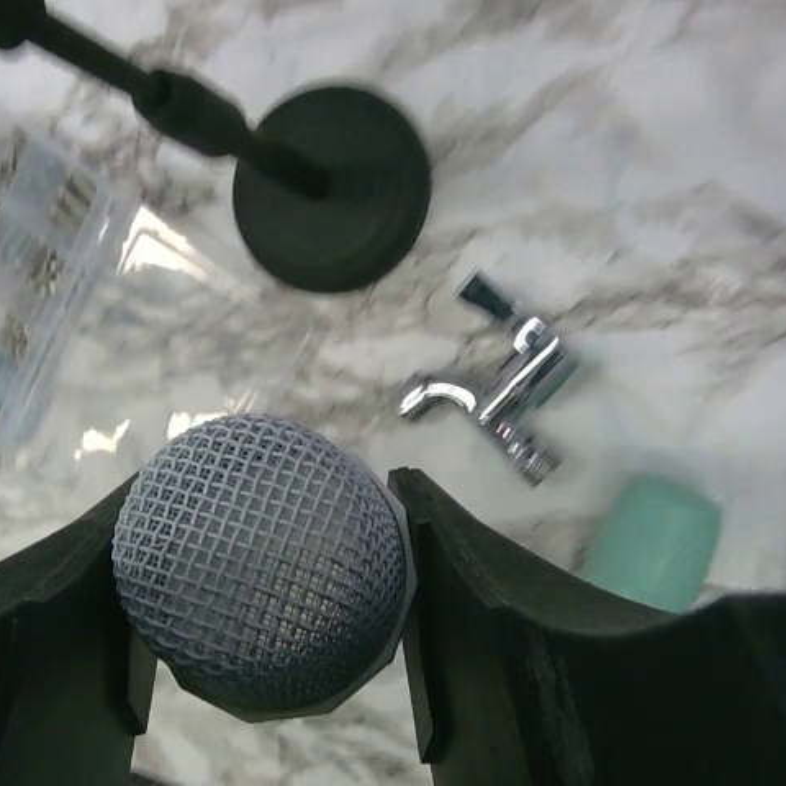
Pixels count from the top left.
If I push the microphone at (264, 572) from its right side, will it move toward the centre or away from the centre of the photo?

away from the centre

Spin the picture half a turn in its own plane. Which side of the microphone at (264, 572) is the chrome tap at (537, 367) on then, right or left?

left

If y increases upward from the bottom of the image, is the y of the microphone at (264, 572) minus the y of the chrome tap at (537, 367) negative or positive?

negative

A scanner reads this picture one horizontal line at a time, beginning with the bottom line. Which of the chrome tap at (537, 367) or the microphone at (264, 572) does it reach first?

the microphone

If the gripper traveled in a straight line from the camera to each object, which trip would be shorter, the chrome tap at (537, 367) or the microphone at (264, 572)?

the microphone

